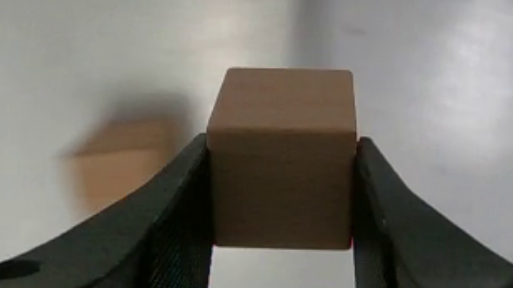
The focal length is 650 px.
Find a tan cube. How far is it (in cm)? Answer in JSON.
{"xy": [282, 132], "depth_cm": 13.0}
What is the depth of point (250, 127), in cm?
13.1
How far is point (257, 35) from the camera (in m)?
0.227
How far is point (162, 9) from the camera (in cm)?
22.7
